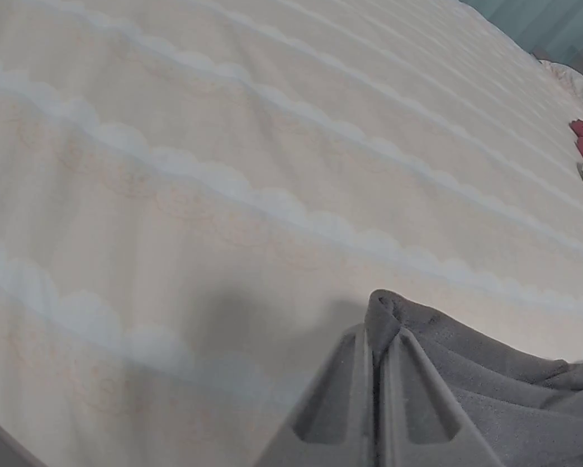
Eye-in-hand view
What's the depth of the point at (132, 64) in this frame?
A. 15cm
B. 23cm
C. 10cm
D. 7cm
A.

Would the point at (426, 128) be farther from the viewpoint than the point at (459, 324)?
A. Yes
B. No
A.

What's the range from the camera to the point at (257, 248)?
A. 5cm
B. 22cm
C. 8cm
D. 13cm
D.

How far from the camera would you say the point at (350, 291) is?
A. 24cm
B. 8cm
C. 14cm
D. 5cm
C.

